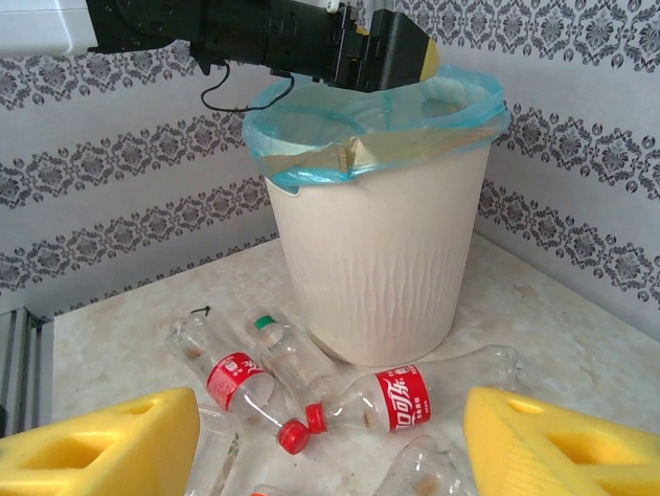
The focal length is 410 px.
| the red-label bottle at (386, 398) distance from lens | 42 cm. |
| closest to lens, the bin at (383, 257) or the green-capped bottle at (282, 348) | The bin. |
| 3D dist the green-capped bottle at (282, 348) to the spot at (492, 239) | 43 cm. |
